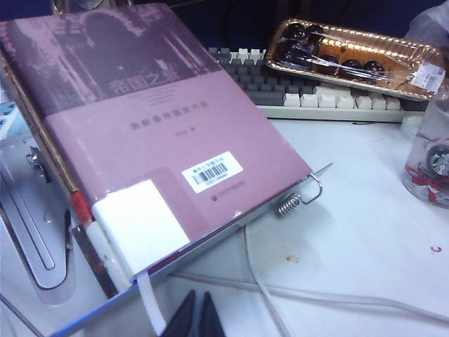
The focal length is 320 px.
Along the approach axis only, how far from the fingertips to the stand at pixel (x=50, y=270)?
0.106 m
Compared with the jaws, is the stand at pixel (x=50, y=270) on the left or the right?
Left
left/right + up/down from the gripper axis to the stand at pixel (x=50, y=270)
Left 0.125 m, then down 0.102 m
